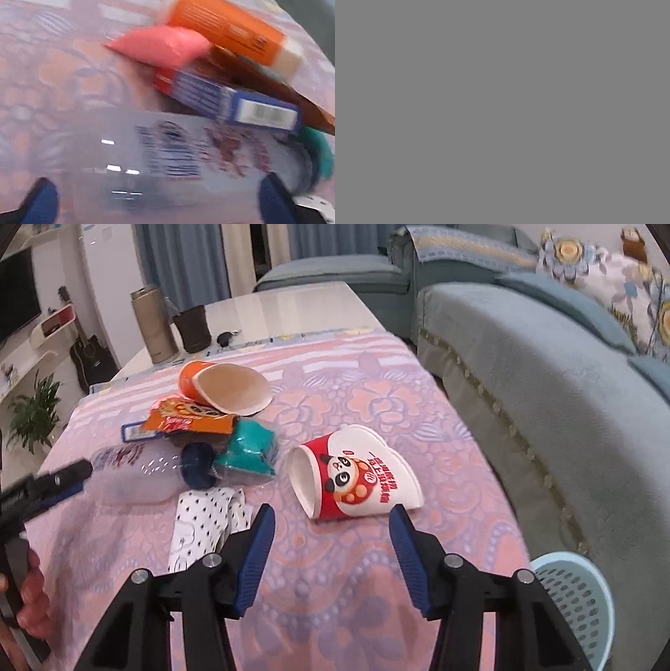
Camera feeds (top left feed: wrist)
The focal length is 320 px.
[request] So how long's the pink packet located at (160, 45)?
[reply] ~2.8 inches
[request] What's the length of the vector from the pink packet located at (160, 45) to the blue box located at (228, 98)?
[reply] ~3.0 inches
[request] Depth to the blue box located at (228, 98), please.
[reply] ~6.1 inches
